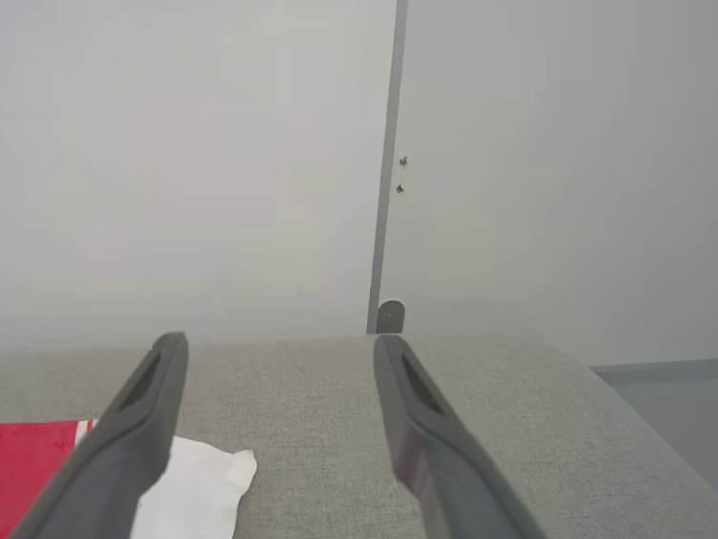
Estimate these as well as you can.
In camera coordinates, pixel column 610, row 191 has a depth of 0.754 m.
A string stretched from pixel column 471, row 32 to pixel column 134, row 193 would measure 0.450 m.
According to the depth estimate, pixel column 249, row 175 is 0.559 m from the camera.
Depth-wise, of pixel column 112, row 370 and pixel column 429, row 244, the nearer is pixel column 112, row 370.
